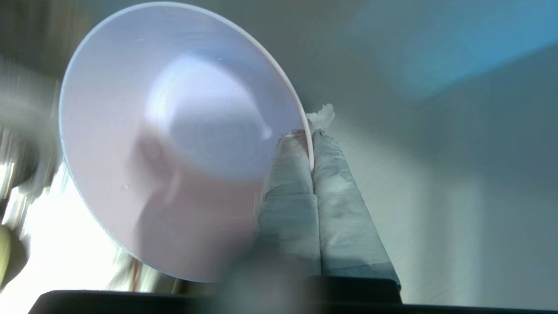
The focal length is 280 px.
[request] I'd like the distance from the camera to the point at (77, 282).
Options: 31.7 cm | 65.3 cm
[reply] 31.7 cm
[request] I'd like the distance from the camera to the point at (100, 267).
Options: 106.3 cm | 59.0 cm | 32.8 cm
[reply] 32.8 cm
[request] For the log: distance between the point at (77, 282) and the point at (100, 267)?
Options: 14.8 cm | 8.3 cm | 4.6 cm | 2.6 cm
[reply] 2.6 cm
